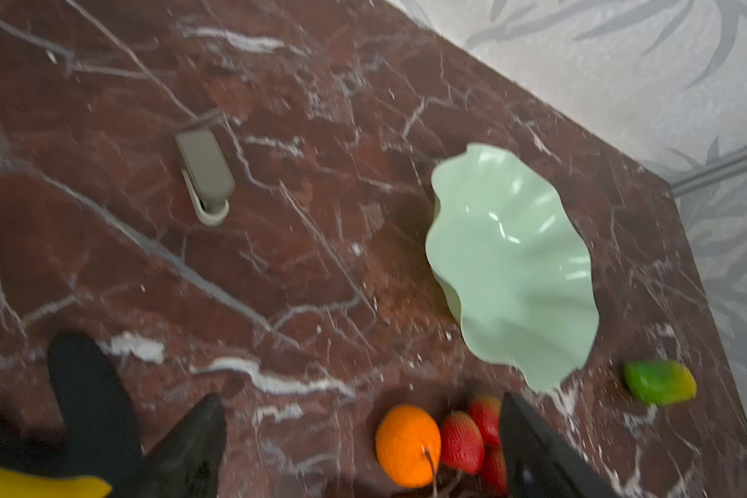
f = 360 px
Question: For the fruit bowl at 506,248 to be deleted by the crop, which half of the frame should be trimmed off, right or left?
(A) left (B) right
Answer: B

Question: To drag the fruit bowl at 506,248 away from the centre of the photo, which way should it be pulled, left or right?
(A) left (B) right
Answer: B

